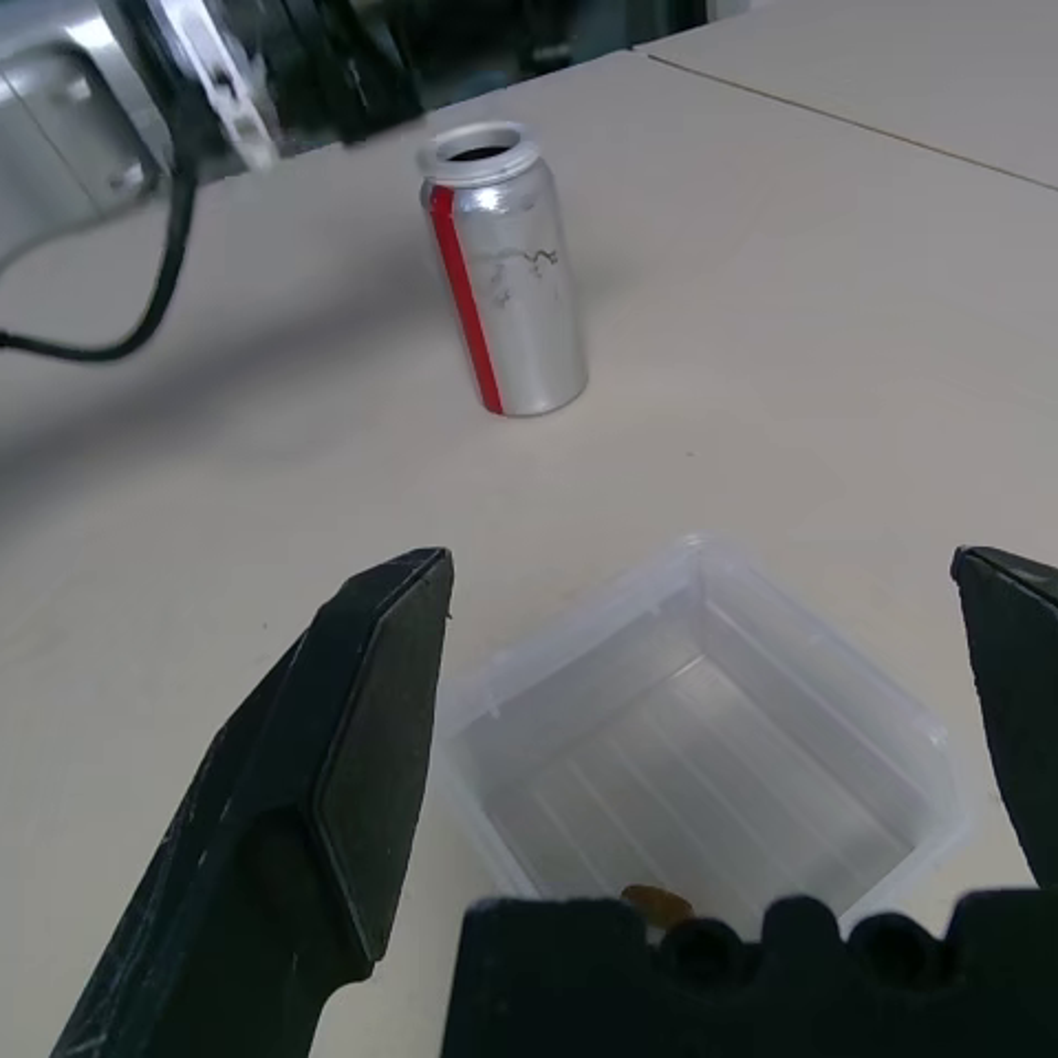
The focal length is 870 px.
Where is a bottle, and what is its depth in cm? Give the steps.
Position in the image: (508, 270)
Edges: (468, 126), (553, 409)
Size in pixels = √((553 - 468)² + (409 - 126)²) = 295 px
True size ≈ 12.5 cm
Distance = focal length · true size / size in pixels = 870 · 12.5 / 295 = 36.9 cm
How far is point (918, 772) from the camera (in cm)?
23.8
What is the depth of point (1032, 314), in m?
0.434
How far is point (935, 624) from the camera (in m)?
0.293
